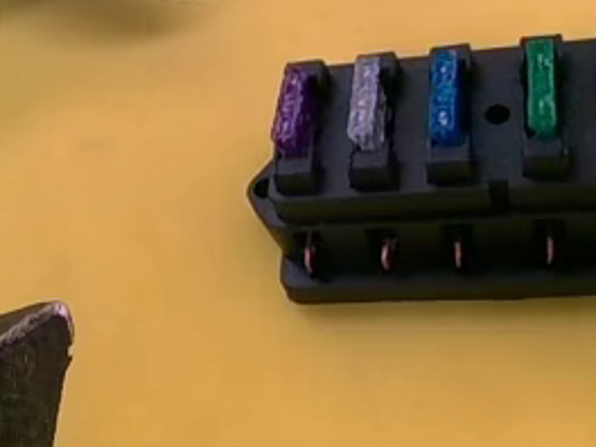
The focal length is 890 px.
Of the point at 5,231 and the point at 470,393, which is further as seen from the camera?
the point at 5,231

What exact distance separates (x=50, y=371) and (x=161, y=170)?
131 mm

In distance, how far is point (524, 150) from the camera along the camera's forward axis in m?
0.158

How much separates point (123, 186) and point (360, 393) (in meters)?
0.086

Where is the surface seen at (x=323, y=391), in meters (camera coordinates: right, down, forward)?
(0.006, 0.034, 0.181)

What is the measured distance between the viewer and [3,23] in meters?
0.275

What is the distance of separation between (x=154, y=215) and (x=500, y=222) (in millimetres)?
90

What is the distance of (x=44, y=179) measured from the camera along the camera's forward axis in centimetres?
23.6

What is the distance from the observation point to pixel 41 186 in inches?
9.22

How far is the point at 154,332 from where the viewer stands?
200 millimetres

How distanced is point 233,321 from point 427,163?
60 millimetres

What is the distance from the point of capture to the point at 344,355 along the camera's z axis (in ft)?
0.604

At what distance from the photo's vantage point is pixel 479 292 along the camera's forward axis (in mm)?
176

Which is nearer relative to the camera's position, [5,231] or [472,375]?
[472,375]

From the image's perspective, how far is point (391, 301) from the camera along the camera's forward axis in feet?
0.614

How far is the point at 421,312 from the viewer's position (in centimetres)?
18.4

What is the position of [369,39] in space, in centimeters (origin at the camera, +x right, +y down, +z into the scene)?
(1.9, -4.7, 23.0)

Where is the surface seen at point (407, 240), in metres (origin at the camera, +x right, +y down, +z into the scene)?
(0.022, 0.003, 0.173)

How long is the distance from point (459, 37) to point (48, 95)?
0.115m

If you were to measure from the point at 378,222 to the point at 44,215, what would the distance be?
3.93 inches

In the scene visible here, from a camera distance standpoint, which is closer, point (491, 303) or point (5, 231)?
point (491, 303)
